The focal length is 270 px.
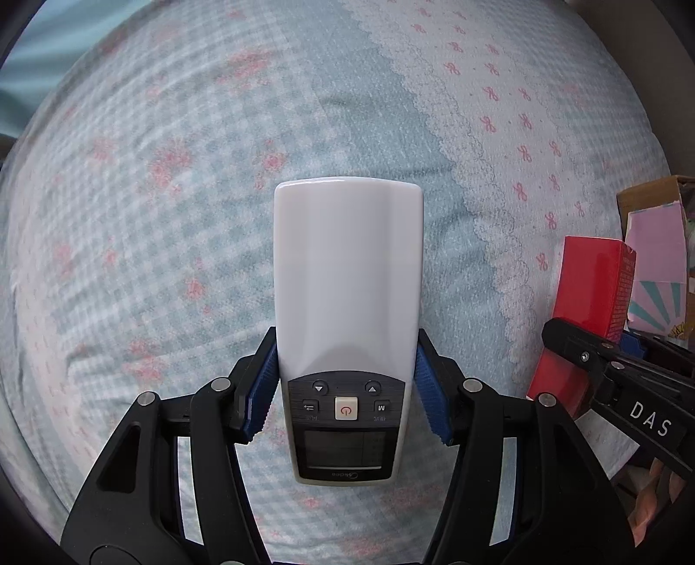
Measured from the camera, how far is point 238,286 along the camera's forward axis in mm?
167

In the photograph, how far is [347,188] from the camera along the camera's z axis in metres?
0.096

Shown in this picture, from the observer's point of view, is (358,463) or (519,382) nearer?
(358,463)

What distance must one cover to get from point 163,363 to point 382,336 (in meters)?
0.176

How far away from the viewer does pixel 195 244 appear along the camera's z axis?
16.6cm

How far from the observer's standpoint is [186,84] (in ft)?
0.544

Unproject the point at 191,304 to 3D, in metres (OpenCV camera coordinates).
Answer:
(-0.111, 0.026, 0.165)

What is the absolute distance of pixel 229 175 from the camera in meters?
0.167

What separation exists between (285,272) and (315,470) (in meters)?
0.107

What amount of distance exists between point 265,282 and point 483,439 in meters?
0.150

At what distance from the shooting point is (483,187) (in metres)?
0.177

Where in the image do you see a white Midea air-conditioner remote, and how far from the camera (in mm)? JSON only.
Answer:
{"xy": [348, 312], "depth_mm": 100}

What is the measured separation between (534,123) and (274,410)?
32.8cm

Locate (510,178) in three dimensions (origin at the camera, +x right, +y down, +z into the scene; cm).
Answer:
(12.9, -7.1, 17.8)

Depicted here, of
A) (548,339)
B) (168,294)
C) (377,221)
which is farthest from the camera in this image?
(168,294)

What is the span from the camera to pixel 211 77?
167 millimetres

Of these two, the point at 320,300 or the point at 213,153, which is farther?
the point at 213,153

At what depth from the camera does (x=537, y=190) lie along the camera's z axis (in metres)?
0.179
